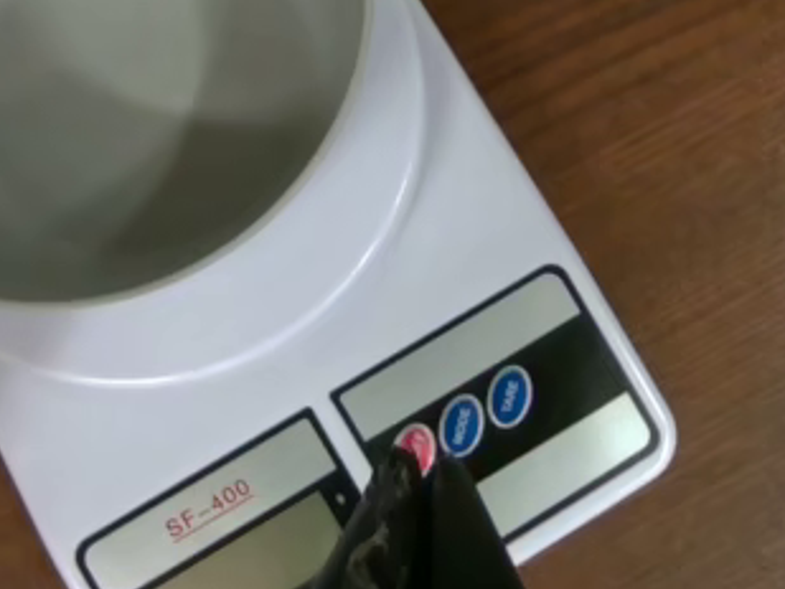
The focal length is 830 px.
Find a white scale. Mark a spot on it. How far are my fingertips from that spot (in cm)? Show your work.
Where the fingertips would meet: at (430, 503), depth ≈ 9.5 cm
White scale: at (196, 404), depth ≈ 20.8 cm
Forward = object depth - fingertip depth = 20.8 - 9.5 = 11.3 cm
Right of the fingertips ≈ -6.0 cm
Down from the fingertips ≈ 1.5 cm
Straight-line distance = sqrt(forward^2 + right^2 + down^2) = sqrt(11.3^2 + (-6.0)^2 + 1.5^2) = 12.9 cm
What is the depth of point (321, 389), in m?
0.209
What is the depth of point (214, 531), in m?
0.205
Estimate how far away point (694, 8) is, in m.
0.251
